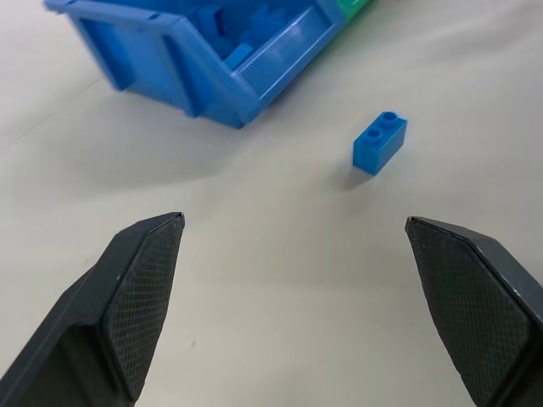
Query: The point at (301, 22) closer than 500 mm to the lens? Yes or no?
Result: Yes.
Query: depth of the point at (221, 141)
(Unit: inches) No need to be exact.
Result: Approximately 10 in.
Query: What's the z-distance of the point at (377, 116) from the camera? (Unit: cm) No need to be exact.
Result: Approximately 22 cm.
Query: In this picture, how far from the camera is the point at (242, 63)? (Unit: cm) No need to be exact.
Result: Approximately 23 cm.
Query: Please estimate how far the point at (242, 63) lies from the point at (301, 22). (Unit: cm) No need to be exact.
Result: Approximately 5 cm.
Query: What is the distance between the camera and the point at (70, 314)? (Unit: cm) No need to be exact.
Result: Approximately 6 cm.
